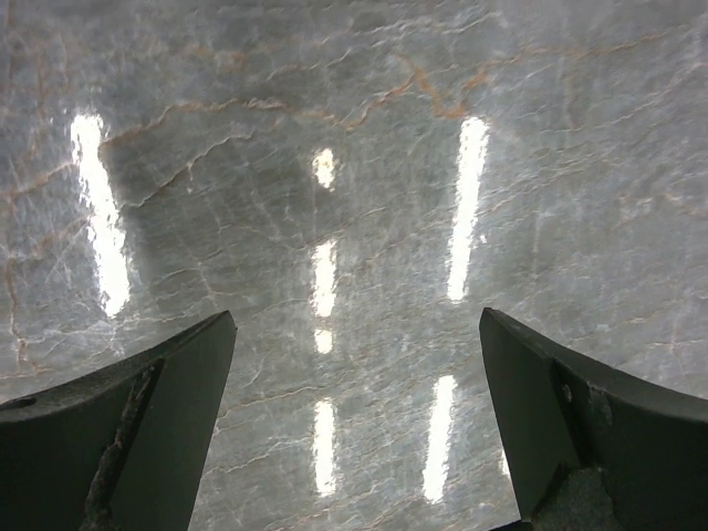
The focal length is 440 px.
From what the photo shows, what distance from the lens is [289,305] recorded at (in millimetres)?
202

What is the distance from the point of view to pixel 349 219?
0.646ft

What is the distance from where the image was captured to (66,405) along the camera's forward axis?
0.071 metres

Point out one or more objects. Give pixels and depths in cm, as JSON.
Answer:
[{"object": "table", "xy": [354, 166], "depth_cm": 18.9}]

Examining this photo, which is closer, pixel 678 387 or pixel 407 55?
pixel 407 55

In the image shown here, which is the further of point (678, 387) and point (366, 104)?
point (678, 387)

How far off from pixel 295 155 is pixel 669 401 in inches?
5.87

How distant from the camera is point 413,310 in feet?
0.746

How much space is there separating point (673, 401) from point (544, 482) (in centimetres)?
3.9

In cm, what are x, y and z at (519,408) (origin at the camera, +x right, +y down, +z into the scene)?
(4.2, 3.7, 11.3)

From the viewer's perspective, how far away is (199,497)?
8.74 inches

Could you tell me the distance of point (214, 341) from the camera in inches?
5.09

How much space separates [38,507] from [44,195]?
127 millimetres

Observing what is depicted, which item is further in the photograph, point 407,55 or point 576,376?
point 407,55

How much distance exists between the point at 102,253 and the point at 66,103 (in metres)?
0.054

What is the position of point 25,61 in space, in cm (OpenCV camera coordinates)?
(-10.8, -6.6, 13.8)

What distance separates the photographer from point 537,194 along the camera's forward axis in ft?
0.752

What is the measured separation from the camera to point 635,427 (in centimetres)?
6.5
